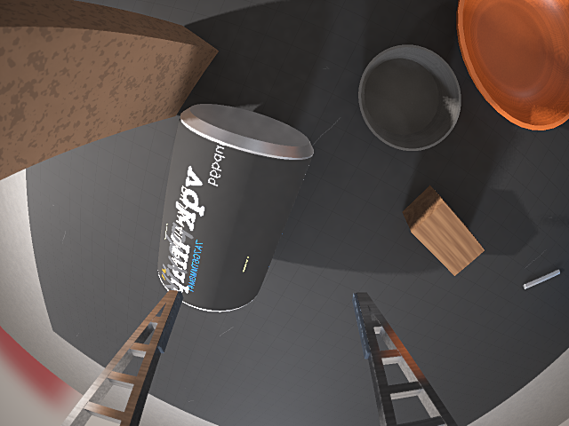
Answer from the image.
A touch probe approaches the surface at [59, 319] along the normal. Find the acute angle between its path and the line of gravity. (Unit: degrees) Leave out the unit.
0
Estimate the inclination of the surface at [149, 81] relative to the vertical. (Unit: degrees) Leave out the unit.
0
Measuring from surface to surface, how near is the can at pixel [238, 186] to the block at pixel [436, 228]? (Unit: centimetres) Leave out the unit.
7.4
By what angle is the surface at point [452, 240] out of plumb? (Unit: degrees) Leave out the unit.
90
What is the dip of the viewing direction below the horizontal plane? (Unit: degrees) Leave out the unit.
63
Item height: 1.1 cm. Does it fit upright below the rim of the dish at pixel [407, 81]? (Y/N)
Y
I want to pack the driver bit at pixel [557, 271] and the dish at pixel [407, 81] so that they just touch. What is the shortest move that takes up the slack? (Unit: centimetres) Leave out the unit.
17.7
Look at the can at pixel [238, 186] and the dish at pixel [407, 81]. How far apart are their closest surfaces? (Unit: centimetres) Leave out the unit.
3.2
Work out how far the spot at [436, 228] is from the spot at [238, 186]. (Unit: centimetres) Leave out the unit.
12.1
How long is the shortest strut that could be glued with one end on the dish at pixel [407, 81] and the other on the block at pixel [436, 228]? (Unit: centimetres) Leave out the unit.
3.3
